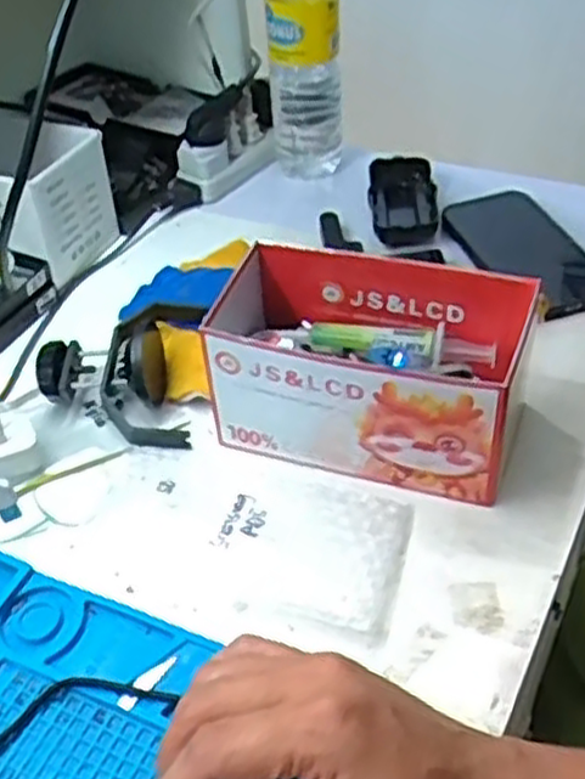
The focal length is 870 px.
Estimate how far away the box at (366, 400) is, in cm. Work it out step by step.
Edges: (201, 329), (520, 391)
True span ≈ 19.3 cm
Span in pixels = √((520 - 201)² + (391 - 329)²) = 325 px
Depth = focal length · true span / span in pixels = 870 · 19.3 / 325 = 51.7 cm
